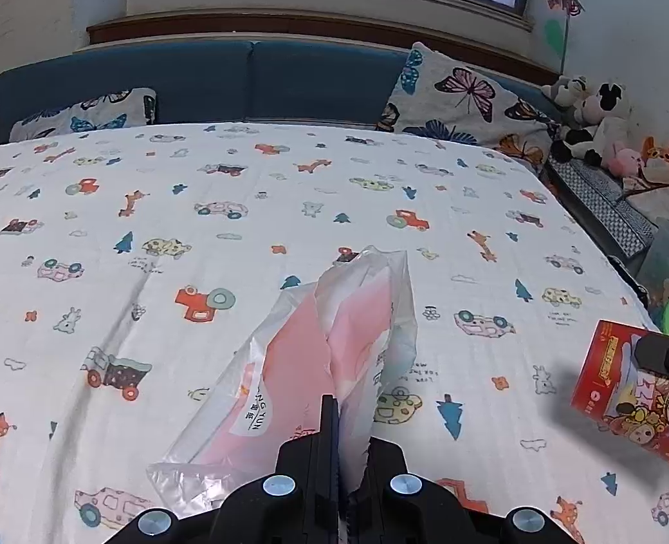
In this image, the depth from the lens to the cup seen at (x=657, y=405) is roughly 150 mm.
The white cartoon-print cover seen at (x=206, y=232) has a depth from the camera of 347 mm.
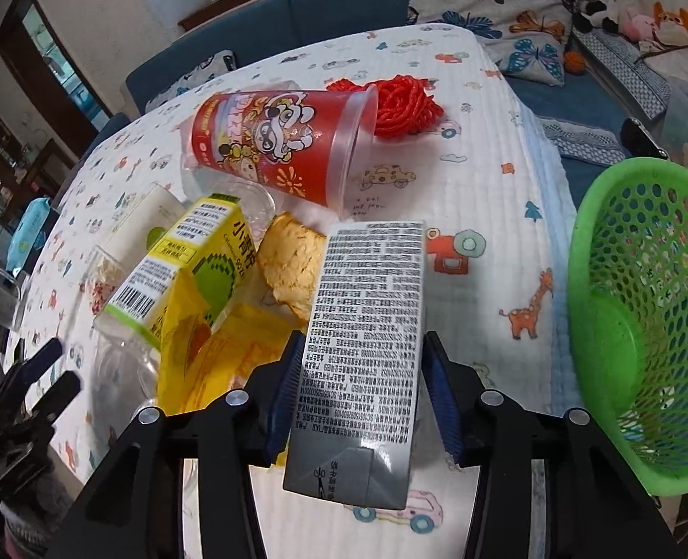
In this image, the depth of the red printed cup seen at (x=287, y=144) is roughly 157 mm.
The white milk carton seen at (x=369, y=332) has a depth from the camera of 106 mm.
